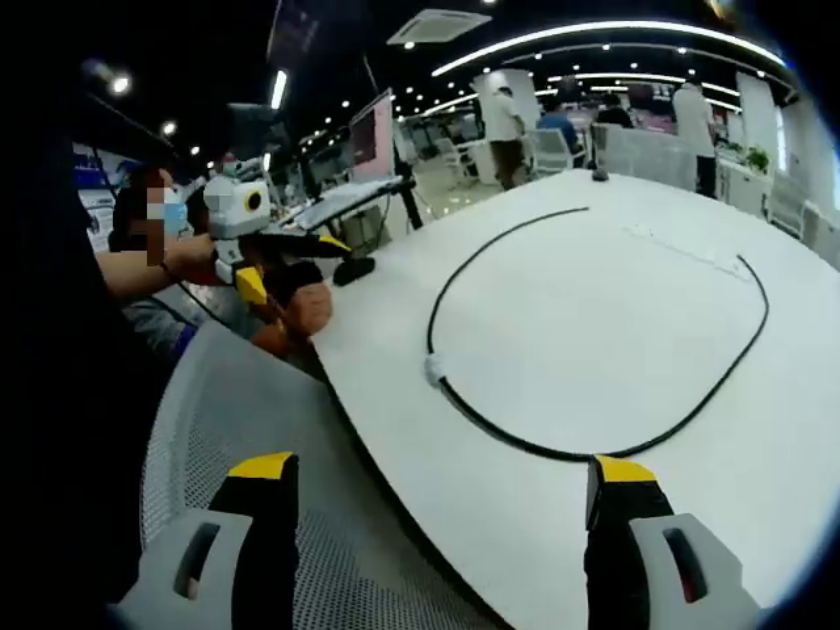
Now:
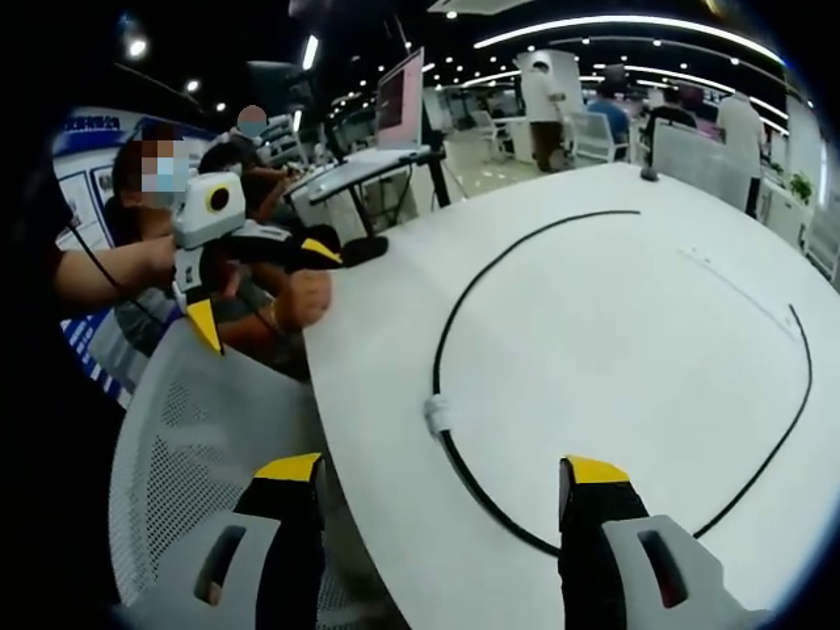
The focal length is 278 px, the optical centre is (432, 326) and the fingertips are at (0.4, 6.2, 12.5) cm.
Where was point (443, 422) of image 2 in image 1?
[439, 372]
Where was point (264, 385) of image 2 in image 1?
[287, 380]
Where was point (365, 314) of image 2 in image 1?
[364, 314]
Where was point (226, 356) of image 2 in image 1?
[253, 353]
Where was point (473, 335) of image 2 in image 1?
[458, 318]
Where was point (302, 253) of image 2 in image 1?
[320, 245]
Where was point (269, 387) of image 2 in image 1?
[291, 382]
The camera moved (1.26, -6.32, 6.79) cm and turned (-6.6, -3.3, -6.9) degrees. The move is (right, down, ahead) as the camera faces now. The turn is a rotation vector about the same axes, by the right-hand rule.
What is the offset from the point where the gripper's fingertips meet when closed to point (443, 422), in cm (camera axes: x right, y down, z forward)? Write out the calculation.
In image 1: (439, 372)
Lens distortion: small
Without the rotation = (439, 372) rotated by (6.6, 3.3, 6.9) degrees = (451, 341)
Disparity in y = 341 - 422 = -81 px
Pixels from centre = 341 - 326 = 15 px
Depth = (focal length · move down - pixels from centre · move ahead) / disparity = (278 · (-6.32) - 15 · 6.79) / (-81) = (-1756.96 - 101.85) / (-81) = -1858.81 / (-81) = 22.9 cm
Right of the camera ≈ 0.9 cm
Down from the camera ≈ 8.3 cm
From the fingertips = (right, down, depth) - fingertips = (0.9, 8.3, 22.9) - (0.4, 6.2, 12.5) = (0.5, 2.1, 10.4) cm
Would the fingertips close on that exact spot? no
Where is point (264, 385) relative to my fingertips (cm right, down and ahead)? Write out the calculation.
In image 1: (287, 380)
Lens distortion: too large to triangulate
Depth by eye ≈ 26.4 cm
Right of the camera ≈ -18.7 cm
Down from the camera ≈ 6.6 cm
From the fingertips = (right, down, depth) - fingertips = (-18.7, 6.6, 26.4) - (0.4, 6.2, 12.5) = (-19.1, 0.4, 13.9) cm
Would the fingertips close on that exact spot? no
